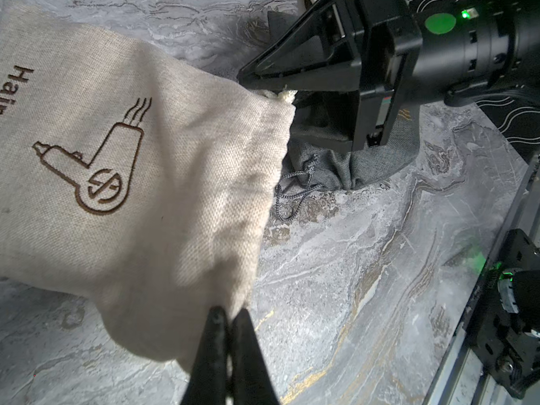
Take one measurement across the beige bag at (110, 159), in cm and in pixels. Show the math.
True size ≈ 17.0 cm
Edge pixels: (62, 291), (153, 46)
Apparent size = √((153 − 62)² + (291 − 46)²) = 261 px
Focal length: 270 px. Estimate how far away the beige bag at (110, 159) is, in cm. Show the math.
Distance = focal length × true size ÷ apparent size = 270 × 17.0 ÷ 261 = 17.6 cm
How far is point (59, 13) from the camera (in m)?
0.263
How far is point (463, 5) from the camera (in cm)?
16.5
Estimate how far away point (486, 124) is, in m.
0.459
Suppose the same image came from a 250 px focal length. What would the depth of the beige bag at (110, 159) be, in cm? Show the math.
Distance = focal length × true size ÷ apparent size = 250 × 17.0 ÷ 261 = 16.3 cm
